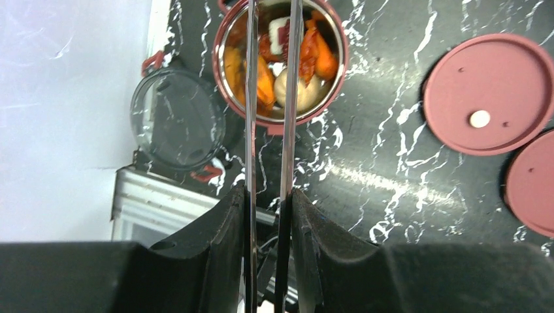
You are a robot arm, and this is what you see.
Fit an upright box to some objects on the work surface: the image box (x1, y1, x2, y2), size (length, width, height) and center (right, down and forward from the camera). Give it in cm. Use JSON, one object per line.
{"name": "glass pot lid", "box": [131, 68, 225, 170], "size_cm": [14.4, 12.9, 4.0], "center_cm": [-14.3, -5.1, 41.3]}

